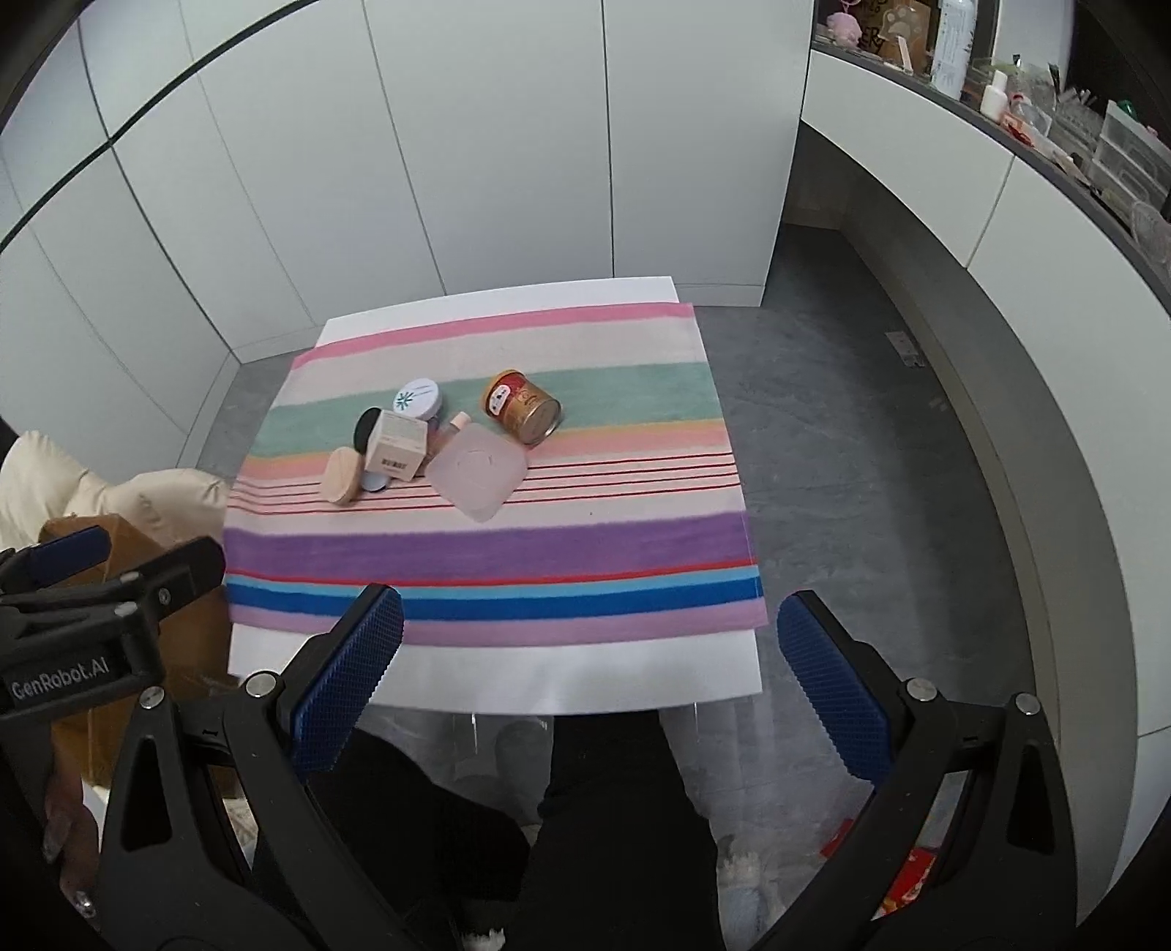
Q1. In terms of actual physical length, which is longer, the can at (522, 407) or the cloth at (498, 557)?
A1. cloth

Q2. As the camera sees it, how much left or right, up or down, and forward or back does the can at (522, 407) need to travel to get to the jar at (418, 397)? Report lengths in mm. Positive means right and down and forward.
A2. -123, -18, +37

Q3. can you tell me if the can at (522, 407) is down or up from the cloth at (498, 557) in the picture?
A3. up

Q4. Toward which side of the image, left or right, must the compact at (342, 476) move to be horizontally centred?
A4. right

